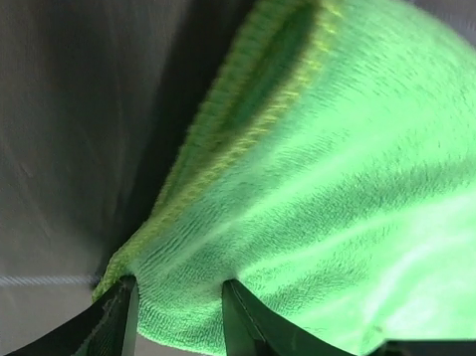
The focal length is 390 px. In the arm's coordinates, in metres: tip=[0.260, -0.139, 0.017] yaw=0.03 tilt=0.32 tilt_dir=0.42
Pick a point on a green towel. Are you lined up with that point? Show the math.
Green towel: pixel (337, 181)
Going straight down, the gripper lands at: (179, 285)
Gap right in the image ≈ 0.053 m
Gap up in the image ≈ 0.041 m
Image right, in the arm's axes = (cos(yaw), sin(yaw)) = (cos(0.03), sin(0.03)) = (1.000, 0.030)
Image up, in the arm's axes = (-sin(yaw), cos(yaw)) = (-0.030, 1.000)
Move = gap right × image right + gap up × image up = 0.053 × (1.000, 0.030) + 0.041 × (-0.030, 1.000) = (0.052, 0.043) m
Target = tip + move = (0.260, -0.139) + (0.052, 0.043) = (0.312, -0.096) m
Distance to move = √(0.052² + 0.043²) = 0.067 m
Lined up (within 0.02 m)? 0.067 ≥ 0.02, so no
